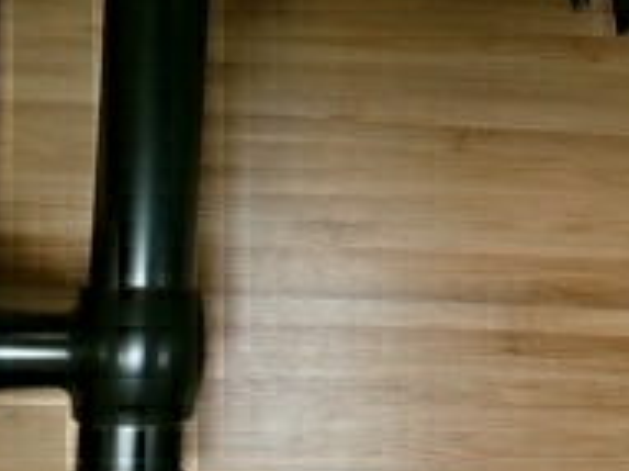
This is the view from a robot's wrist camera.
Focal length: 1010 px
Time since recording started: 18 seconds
Estimate the camera's range to the spot at (429, 390). Roughly is fine. Say it as you would aloud.
Answer:
Twenty-nine centimetres.
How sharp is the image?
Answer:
Soft and somewhat blurry
If you measured straight from the spot at (429, 390) to the spot at (554, 258) with a ruler, what would you get? Roughly is fine. Say it as you would aloud.
Answer:
Five centimetres.
the depth at the spot at (554, 258)? Roughly is fine. Say it as you would aloud.
Answer:
Twenty-nine centimetres.
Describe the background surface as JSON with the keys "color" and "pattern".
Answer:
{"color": "light brown", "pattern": "horizontal grain"}
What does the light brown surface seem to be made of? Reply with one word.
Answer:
Wood
how far away is the spot at (327, 110) from the camera in this shot
Roughly is fine. Say it as you would aloud.
Answer:
Twenty-nine centimetres.
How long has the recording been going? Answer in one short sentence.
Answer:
The recording has been going for 18 seconds.
